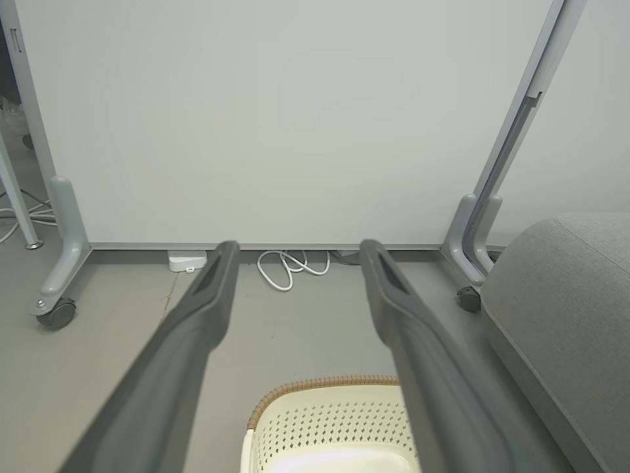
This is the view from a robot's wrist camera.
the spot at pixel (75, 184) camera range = 655 mm
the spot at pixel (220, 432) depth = 518 mm
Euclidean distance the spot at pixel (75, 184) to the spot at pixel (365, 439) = 741 mm
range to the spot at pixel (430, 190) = 811 mm
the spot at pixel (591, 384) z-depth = 440 mm
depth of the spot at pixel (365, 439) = 507 mm
